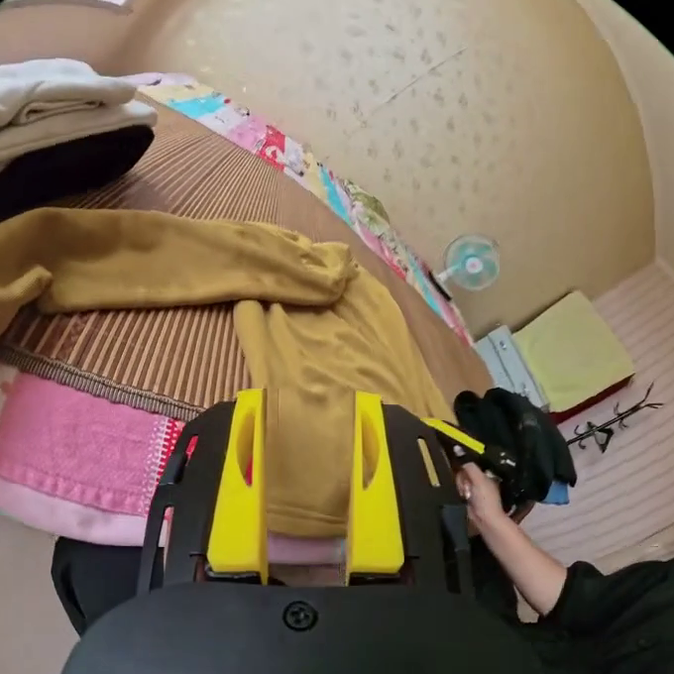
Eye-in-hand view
Question: Could you estimate how far the point at (480, 372) is from the camera? (in meters) Roughly is fine.
Answer: roughly 1.5 m

Question: Tell me the distance from the viewpoint to the point at (533, 322). (in meters) Roughly is fine.
Answer: roughly 2.6 m

Question: please estimate depth for the point at (419, 238)
(in meters) Roughly is fine.
Answer: roughly 2.0 m

Question: Could you estimate how far the point at (177, 287) is from the camera? (in meters) Roughly is fine.
Answer: roughly 0.3 m

Question: For this photo, is the point at (523, 321) or the point at (72, 503) closer to the camera?
Answer: the point at (72, 503)

